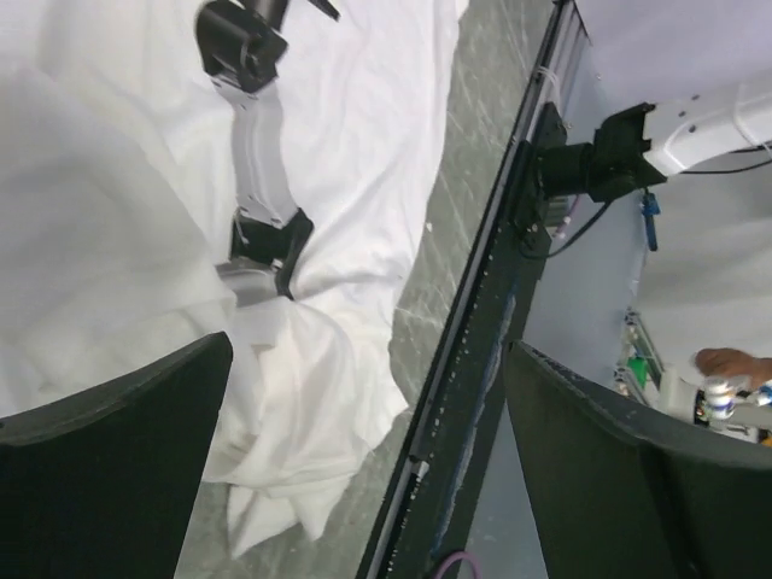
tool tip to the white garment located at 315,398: 18.0 cm.
